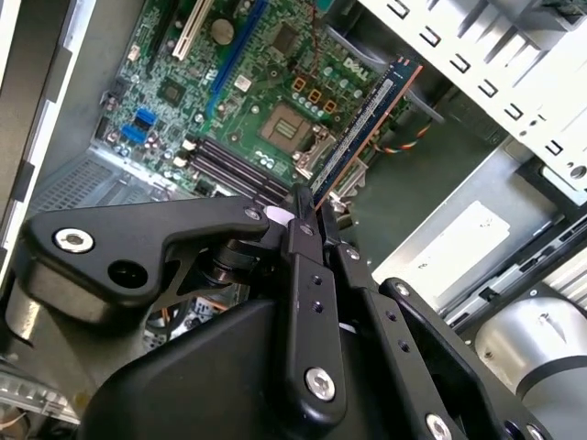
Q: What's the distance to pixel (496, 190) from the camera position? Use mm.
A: Depth: 243mm.
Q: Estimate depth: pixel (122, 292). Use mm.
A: I'd estimate 63mm.
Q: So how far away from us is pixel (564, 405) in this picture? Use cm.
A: It's 41.1cm away.
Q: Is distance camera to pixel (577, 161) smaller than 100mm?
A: No
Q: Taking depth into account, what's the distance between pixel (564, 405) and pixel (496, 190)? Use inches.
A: Best guess: 13.2in.
